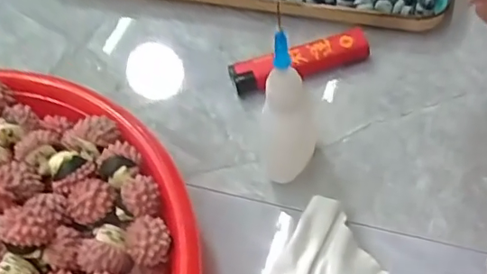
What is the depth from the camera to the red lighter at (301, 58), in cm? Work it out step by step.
Edge pixels: (232, 83), (368, 42)
True size across the line of sight ≈ 7.9 cm
Size in pixels = √((368 - 232)² + (83 - 42)²) = 142 px
Focal length ≈ 520 px
Distance = focal length · true size / size in pixels = 520 · 7.9 / 142 = 28.9 cm
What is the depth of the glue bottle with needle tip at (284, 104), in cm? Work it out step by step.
Edge pixels: (278, 2), (278, 184)
True size across the line of sight ≈ 8.0 cm
Size in pixels = 184 - 2 = 182 px
Distance = focal length · true size / size in pixels = 520 · 8.0 / 182 = 22.9 cm
